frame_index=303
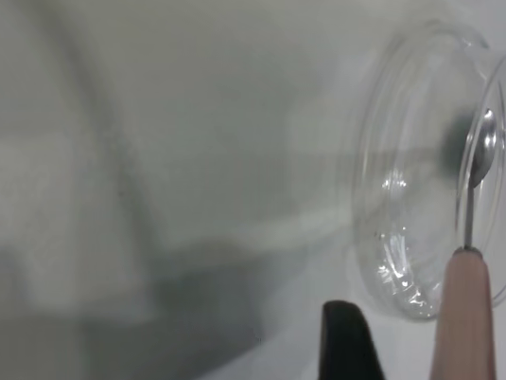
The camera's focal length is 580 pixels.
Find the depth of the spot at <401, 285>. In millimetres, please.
189mm.
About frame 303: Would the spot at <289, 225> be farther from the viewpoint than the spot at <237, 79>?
Yes.
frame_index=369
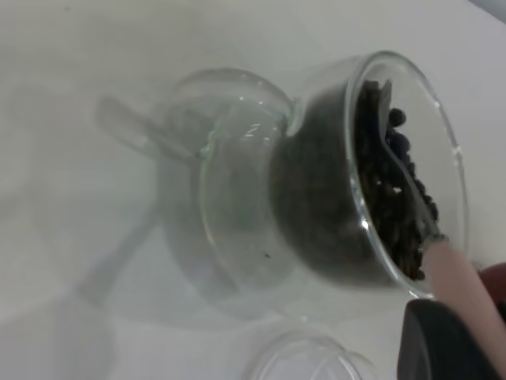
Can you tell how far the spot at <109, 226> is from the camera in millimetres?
198mm.
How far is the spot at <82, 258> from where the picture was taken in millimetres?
188mm.
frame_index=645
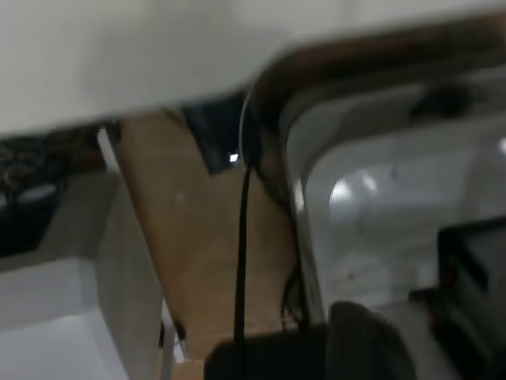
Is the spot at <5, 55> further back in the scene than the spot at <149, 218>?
No.
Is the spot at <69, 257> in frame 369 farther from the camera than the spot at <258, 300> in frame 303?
Yes.
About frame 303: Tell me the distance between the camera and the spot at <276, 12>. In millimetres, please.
126mm.
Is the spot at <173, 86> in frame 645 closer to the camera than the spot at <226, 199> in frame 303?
No.
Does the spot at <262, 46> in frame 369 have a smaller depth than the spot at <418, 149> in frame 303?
No.
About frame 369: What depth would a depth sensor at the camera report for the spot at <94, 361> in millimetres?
183mm.
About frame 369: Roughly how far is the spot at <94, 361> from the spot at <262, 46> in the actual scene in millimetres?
168mm.
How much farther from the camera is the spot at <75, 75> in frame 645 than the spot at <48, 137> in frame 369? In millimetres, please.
189mm.
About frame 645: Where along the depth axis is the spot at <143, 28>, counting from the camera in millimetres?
368mm.
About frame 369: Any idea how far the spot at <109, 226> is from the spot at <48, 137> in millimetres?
35mm.
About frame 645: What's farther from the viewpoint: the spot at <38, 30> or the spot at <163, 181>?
The spot at <163, 181>.
